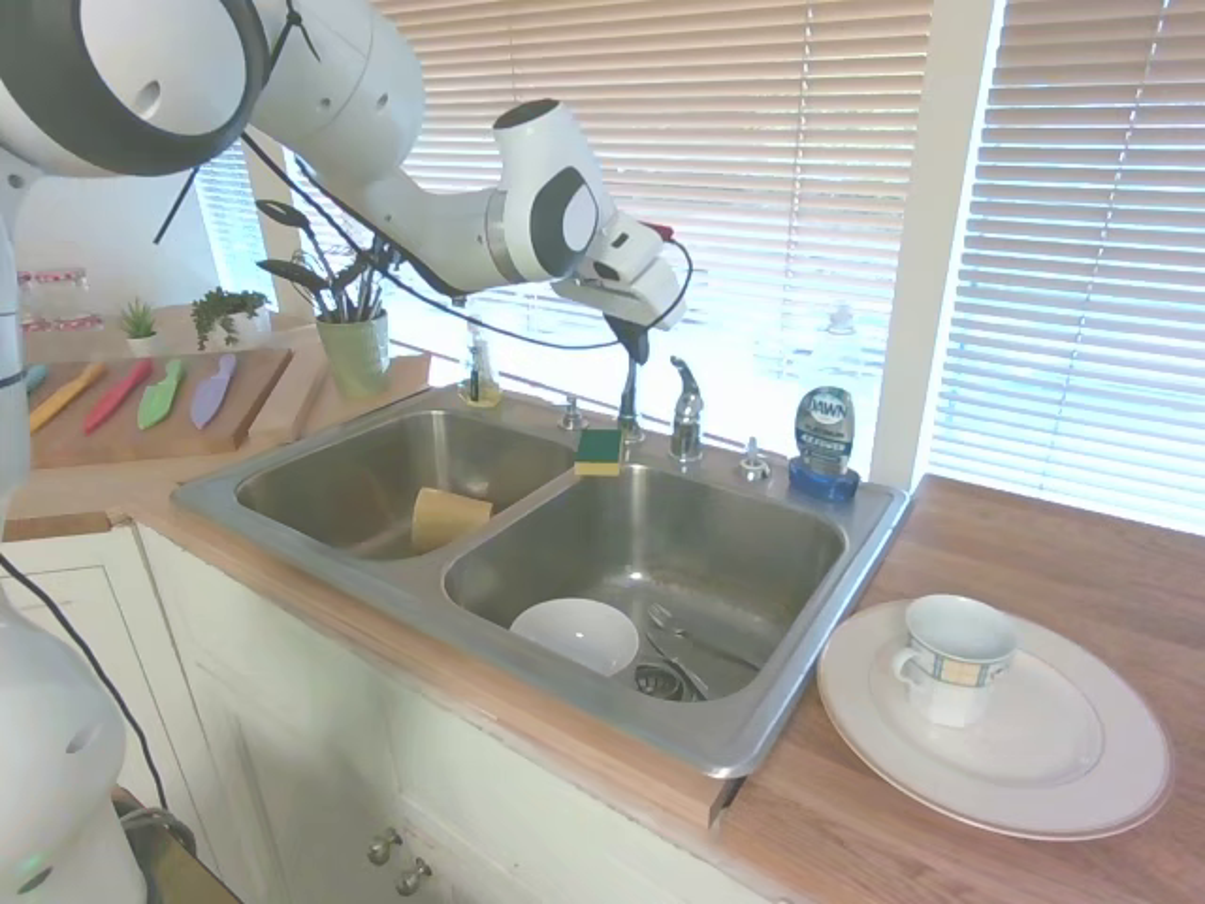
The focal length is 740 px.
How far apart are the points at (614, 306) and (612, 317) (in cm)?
4.4
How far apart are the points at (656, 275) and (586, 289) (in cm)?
11.5
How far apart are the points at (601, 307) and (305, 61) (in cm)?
47.2
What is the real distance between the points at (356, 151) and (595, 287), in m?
0.385
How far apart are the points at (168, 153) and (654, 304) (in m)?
0.505
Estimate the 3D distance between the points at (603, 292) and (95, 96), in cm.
57.1
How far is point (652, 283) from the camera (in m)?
0.767
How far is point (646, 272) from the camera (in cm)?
76.8
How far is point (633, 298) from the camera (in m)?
0.800
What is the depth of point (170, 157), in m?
0.337
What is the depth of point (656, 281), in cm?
76.8
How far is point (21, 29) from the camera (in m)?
0.289
